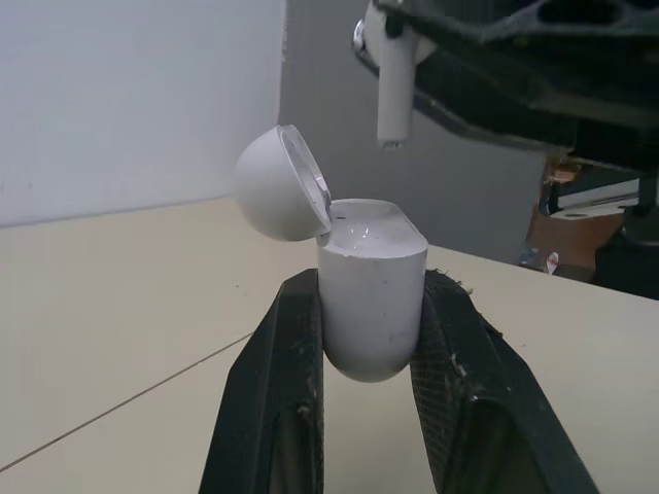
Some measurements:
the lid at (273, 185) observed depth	3 inches
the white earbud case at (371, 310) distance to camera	3 inches
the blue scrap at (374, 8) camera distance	no blue scrap visible
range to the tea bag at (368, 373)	not in view
